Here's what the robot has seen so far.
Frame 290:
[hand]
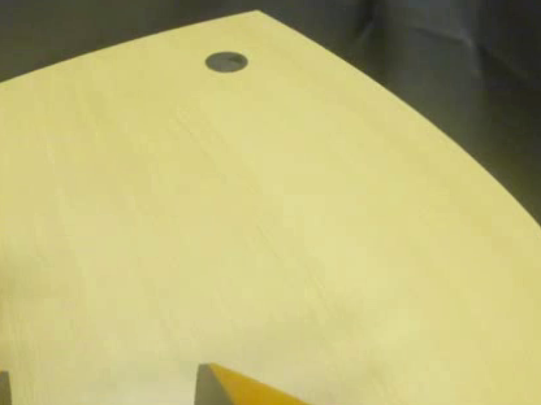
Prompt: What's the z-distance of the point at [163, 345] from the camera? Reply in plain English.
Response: It's about 26 centimetres away.

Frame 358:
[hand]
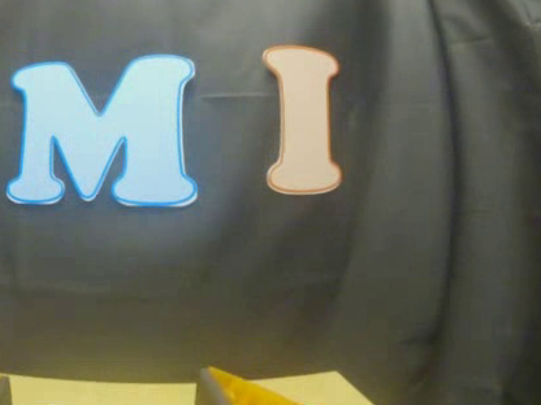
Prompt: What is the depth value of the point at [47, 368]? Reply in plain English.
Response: Estimated at 68 centimetres.

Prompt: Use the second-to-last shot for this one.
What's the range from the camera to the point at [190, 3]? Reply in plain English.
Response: 61 centimetres, roughly.

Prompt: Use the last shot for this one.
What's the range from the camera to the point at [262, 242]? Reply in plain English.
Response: Its depth is about 81 centimetres.

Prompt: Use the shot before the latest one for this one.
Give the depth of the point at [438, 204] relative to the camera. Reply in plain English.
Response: Depth: 37 centimetres.

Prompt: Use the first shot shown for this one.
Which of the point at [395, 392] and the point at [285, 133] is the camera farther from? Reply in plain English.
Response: The more distant is the point at [285, 133].

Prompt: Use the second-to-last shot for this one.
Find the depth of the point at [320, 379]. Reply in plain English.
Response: The point at [320, 379] sits about 26 centimetres away.

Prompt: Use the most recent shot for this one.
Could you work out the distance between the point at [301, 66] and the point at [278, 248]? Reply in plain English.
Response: approx 42 centimetres

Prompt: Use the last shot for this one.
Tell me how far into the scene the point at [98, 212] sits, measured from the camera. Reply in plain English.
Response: I'd say 72 centimetres.

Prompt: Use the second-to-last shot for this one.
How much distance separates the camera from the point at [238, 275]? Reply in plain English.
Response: Depth: 31 centimetres.

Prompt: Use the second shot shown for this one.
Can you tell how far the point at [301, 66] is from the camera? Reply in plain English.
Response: The camera is 85 centimetres from the point at [301, 66].

